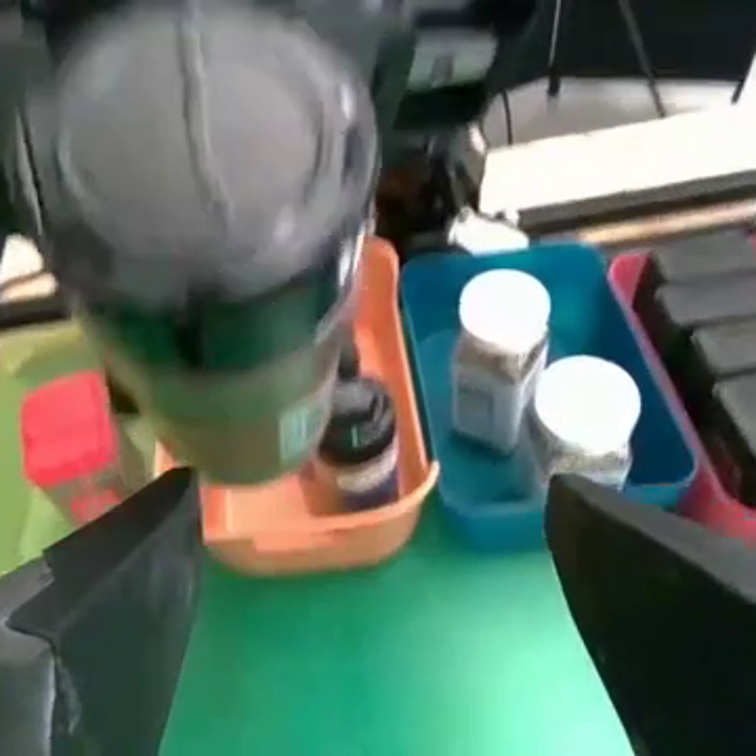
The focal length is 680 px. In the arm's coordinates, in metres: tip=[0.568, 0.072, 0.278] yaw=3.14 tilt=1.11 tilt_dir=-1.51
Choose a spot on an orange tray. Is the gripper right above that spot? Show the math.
Orange tray: at (288, 540)
Spot straight below the gripper: below the picture
Offset right in the picture: about -0.052 m
Offset up in the picture: about 0.114 m
Picture right, in the arm's axes = (cos(yaw), sin(yaw)) = (cos(3.14), sin(3.14)) = (-1.000, 0.002)
Picture up, in the arm's axes = (-sin(yaw), cos(yaw)) = (-0.002, -1.000)
Move = offset right * picture right + offset up * picture up = -0.052 * (-1.000, 0.002) + 0.114 * (-0.002, -1.000) = (0.052, -0.114) m
Goal = tip + move = (0.568, 0.072) + (0.052, -0.114) = (0.620, -0.042) m
Distance to move = sqrt(0.052^2 + (-0.114)^2) = 0.125 m
Lined up (within 0.02 m)? 0.125 >= 0.02, so no
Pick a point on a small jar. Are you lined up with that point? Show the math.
Small jar: at (355, 454)
Spot straight below the gripper: below the picture
Offset right in the picture: about -0.014 m
Offset up in the picture: about 0.137 m
Picture right, in the arm's axes = (cos(yaw), sin(yaw)) = (cos(3.14), sin(3.14)) = (-1.000, 0.002)
Picture up, in the arm's axes = (-sin(yaw), cos(yaw)) = (-0.002, -1.000)
Move = offset right * picture right + offset up * picture up = -0.014 * (-1.000, 0.002) + 0.137 * (-0.002, -1.000) = (0.014, -0.137) m
Goal = tip + move = (0.568, 0.072) + (0.014, -0.137) = (0.582, -0.065) m
Distance to move = sqrt(0.014^2 + (-0.137)^2) = 0.138 m
Lined up (within 0.02 m)? 0.138 >= 0.02, so no
